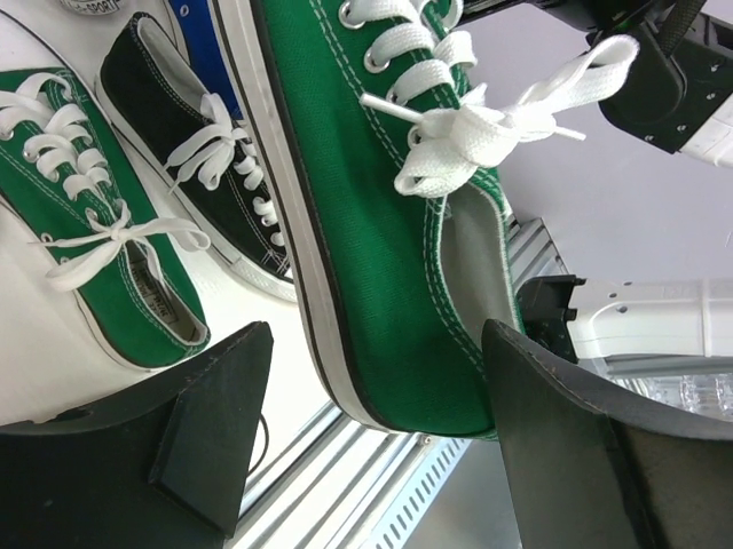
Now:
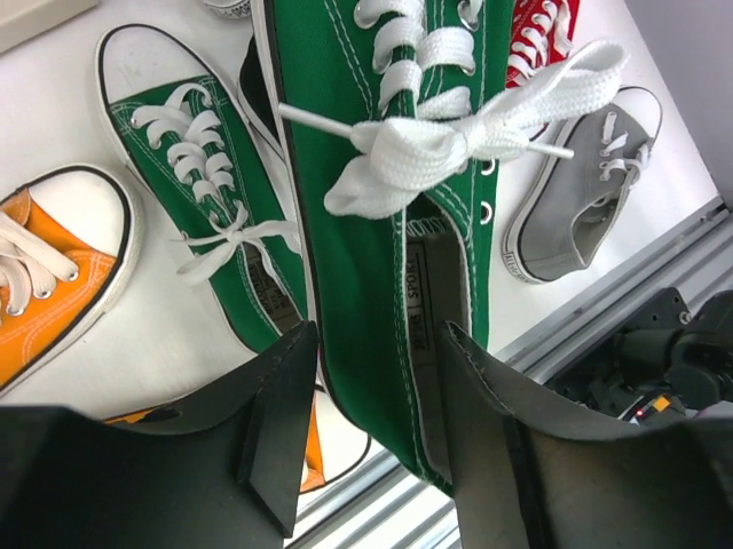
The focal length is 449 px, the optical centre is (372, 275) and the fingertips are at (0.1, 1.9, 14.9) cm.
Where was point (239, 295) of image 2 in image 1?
[122, 300]
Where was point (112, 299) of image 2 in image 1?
out of view
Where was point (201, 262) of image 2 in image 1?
[79, 263]
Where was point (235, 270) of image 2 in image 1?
[115, 273]
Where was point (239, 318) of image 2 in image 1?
[120, 327]
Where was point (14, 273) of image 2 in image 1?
out of view
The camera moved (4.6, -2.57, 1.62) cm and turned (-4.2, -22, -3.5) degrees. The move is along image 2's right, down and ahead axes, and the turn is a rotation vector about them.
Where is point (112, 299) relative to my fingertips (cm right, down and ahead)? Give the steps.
Same point in image 1: out of view, so can't triangulate
Depth ≈ 29.9 cm
Right of the camera ≈ -17.5 cm
Down from the camera ≈ 1.6 cm
Offset = (right, down, depth) - fingertips = (-17.5, 1.6, 29.9) - (0.1, 1.9, 14.9) = (-17.6, -0.3, 15.0) cm
Is that point where the fingertips would close? no
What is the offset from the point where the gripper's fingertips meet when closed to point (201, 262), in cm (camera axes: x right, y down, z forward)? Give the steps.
Same point in image 1: (79, 263)
Lens distortion: small
Without the rotation = (79, 263) rotated by (4.2, 22, 3.5) degrees = (285, 223)
Disparity in x = 285 - 201 = 84 px
Pixels from centre = 285 - 372 = -87 px
Depth = (focal length * move right - pixels from centre * move ahead) / disparity = (449 * 4.6 - (-87) * 1.62) / 84 = (2065.4 - (-140.94)) / 84 = 2206.34 / 84 = 26.3 cm
Right of the camera = (x - centre x) * depth / focal length = (201 - 372) * 26.3 / 449 = -10.0 cm
Down from the camera = (y - centre y) * depth / focal length = (262 - 275) * 26.3 / 449 = -0.8 cm
Offset = (right, down, depth) - fingertips = (-10.0, -0.8, 26.3) - (0.1, 1.9, 14.9) = (-10.1, -2.7, 11.4) cm
Is that point where the fingertips would close? no
